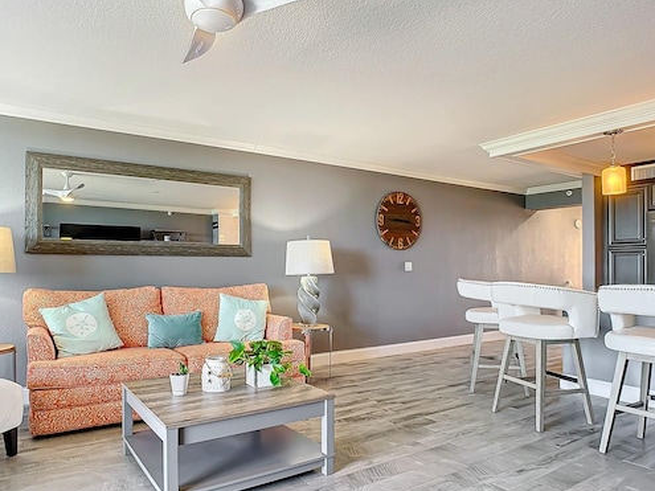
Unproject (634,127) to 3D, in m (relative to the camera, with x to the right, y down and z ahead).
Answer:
(2.39, -0.91, 3.77)

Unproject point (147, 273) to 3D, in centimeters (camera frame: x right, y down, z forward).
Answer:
(-163, 25, 407)

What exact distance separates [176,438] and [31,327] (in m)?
2.04

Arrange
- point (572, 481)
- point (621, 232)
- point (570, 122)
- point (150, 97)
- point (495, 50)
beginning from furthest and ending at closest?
point (621, 232)
point (570, 122)
point (150, 97)
point (495, 50)
point (572, 481)

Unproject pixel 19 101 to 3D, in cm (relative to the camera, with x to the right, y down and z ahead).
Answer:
(-230, -107, 339)

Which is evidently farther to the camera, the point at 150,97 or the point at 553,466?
the point at 150,97

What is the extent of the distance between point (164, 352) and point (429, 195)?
162 inches

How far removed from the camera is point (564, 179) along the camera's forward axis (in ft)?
21.3

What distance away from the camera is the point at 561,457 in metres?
2.57

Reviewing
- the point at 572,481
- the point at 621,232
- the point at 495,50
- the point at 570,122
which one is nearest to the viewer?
the point at 572,481

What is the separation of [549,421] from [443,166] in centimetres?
332

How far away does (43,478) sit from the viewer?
2190mm

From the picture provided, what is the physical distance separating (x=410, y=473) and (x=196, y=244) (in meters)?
2.86

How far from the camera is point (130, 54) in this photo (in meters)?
2.70

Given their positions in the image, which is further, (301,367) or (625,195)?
(625,195)

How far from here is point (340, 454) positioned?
2541 mm

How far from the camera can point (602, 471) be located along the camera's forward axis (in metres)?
2.39

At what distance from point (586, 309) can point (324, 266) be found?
7.25 feet

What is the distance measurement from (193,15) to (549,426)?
317 cm

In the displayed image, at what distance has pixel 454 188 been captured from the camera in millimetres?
6457

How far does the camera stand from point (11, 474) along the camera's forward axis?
87.4 inches

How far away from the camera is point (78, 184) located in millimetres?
3765
